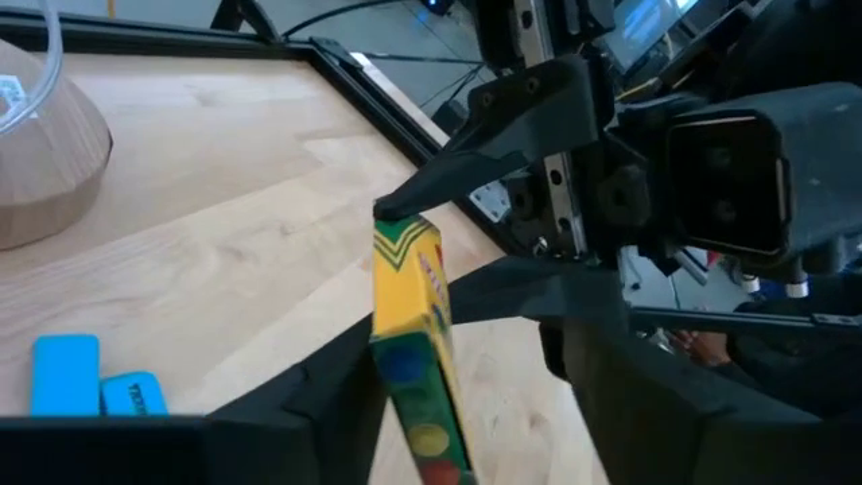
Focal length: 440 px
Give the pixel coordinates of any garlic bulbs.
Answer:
no garlic bulbs in this image
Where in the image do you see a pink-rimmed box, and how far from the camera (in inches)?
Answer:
not in view
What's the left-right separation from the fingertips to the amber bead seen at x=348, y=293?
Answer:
not in view
